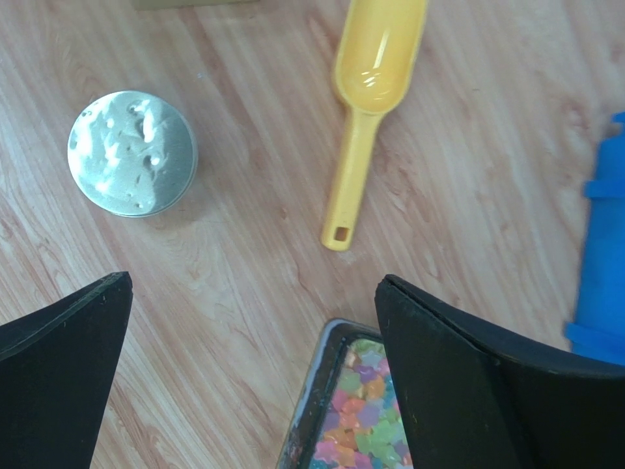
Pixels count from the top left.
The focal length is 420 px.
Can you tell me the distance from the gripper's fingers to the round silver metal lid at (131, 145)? Around 16.5cm, I'd say.
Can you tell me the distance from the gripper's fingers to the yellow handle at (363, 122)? Around 21.9cm, I'd say.
